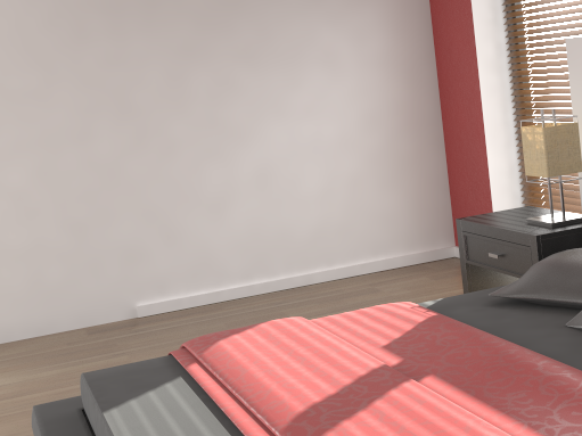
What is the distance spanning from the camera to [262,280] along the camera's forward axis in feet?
18.5

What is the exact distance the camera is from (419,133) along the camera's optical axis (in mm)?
5849

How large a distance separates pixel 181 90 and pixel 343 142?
3.18ft

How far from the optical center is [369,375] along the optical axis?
2724 millimetres

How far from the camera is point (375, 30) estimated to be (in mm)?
5700

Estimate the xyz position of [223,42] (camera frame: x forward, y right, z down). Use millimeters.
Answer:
(5433, -363, -948)

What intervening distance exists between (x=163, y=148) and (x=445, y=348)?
2.79 metres

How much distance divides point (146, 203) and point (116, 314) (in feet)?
1.98

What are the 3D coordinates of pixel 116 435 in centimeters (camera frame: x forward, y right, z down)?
(267, -45, 56)

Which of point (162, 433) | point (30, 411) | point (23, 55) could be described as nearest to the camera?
point (162, 433)

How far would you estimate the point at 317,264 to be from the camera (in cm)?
573

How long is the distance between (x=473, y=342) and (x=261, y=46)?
2949mm

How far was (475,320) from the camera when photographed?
3.33 meters

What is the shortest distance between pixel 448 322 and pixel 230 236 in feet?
8.19

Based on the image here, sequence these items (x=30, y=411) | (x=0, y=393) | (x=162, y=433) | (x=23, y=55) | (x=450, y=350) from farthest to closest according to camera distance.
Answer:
(x=23, y=55) > (x=0, y=393) > (x=30, y=411) > (x=450, y=350) > (x=162, y=433)

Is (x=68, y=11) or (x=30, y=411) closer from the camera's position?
(x=30, y=411)

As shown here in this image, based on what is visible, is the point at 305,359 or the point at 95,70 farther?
the point at 95,70

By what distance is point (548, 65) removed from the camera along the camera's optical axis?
5030 millimetres

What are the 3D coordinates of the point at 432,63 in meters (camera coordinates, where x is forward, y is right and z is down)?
(5.83, 0.83, -0.91)

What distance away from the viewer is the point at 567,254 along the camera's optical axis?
3.47 m

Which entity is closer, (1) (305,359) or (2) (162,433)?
(2) (162,433)

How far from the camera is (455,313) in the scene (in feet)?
11.3

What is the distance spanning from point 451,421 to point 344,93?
11.7 feet
